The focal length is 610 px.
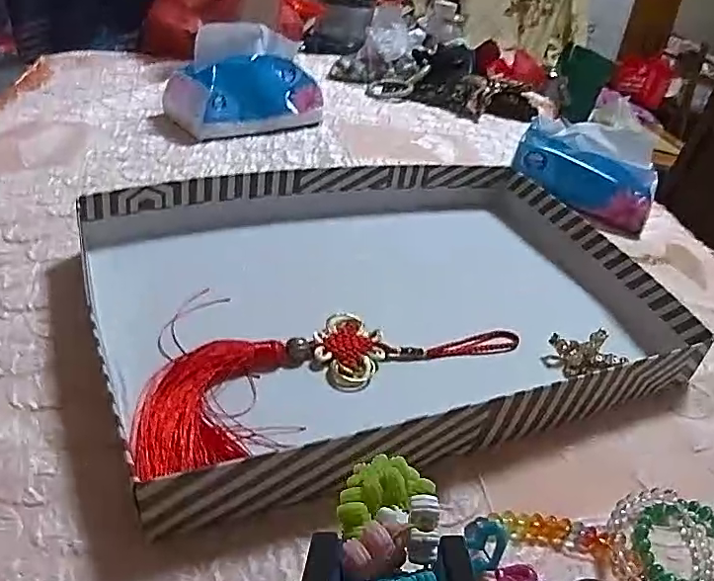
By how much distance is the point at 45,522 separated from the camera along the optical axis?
20.2 cm

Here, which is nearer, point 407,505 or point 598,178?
point 407,505

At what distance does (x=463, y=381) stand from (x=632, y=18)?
3611mm

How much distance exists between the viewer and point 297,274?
36.3 cm

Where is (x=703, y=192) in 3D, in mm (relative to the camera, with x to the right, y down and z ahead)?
(627, -208, 986)

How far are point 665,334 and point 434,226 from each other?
0.179 meters

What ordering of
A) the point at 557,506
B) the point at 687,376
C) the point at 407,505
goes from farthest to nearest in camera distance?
the point at 687,376, the point at 557,506, the point at 407,505

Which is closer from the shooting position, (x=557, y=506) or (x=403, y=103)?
(x=557, y=506)

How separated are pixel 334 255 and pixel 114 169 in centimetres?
21.5

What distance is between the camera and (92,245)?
356 mm

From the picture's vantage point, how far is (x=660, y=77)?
9.950 ft

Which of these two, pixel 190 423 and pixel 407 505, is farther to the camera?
pixel 190 423

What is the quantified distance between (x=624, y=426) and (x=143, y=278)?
28.0cm

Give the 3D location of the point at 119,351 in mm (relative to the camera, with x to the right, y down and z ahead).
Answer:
(-118, 26, 285)

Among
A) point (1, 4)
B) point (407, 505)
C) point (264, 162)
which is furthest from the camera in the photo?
point (1, 4)

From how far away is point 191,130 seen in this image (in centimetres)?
53.7

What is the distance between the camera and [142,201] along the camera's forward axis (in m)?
0.363

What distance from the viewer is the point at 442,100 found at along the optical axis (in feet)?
2.428

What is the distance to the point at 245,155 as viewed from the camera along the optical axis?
51.5cm

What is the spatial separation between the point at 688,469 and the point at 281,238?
0.922 ft

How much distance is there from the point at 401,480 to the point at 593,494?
0.175 metres

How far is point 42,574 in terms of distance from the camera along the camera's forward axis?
0.603 feet

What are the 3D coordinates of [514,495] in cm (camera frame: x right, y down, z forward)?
(6.9, 8.8, 24.8)
